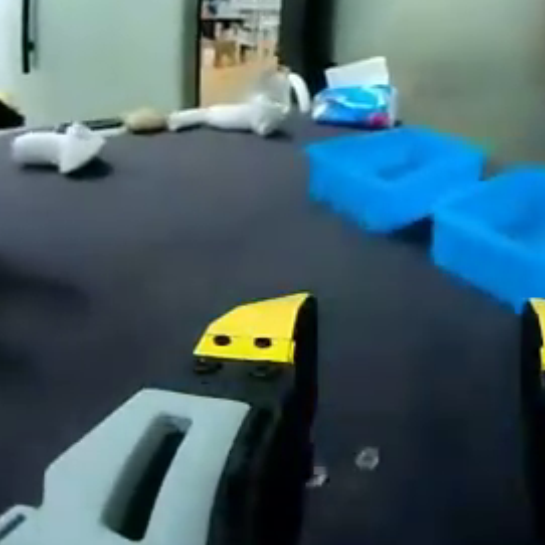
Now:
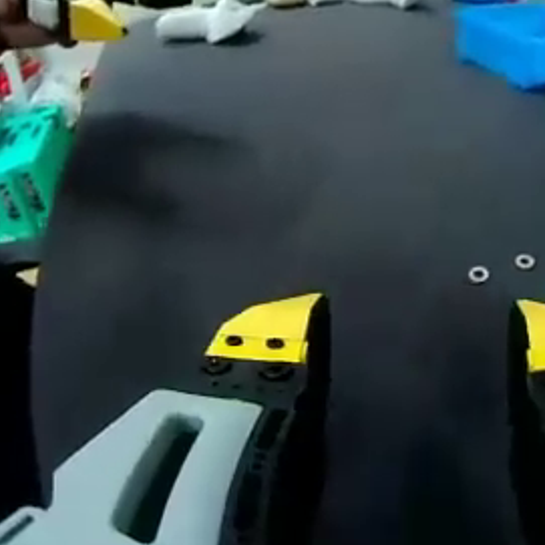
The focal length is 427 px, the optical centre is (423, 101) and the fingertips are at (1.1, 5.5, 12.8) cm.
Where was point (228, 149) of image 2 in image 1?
[67, 301]
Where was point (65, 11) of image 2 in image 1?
out of view
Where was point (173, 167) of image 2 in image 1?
[13, 318]
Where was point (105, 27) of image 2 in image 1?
out of view
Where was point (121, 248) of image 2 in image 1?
out of view
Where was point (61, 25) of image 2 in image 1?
out of view
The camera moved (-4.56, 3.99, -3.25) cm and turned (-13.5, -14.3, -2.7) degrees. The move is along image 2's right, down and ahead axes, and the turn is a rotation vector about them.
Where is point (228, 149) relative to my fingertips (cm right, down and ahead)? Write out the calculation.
In image 1: (67, 301)
Lens distortion: too large to triangulate
Estimated depth ~ 28.4 cm
Right of the camera ~ -14.1 cm
Down from the camera ~ 3.5 cm
Offset = (right, down, depth) - fingertips = (-14.1, 3.5, 28.4) - (1.1, 5.5, 12.8) = (-15.2, -2.0, 15.6) cm
Between the fingers? no
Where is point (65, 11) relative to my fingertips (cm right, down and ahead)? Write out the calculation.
In image 1: out of view, so can't triangulate
Estimated depth ~ 19.0 cm
Right of the camera ~ -22.2 cm
Down from the camera ~ -5.6 cm
Offset = (right, down, depth) - fingertips = (-22.2, -5.6, 19.0) - (1.1, 5.5, 12.8) = (-23.3, -11.1, 6.2) cm
Between the fingers? no
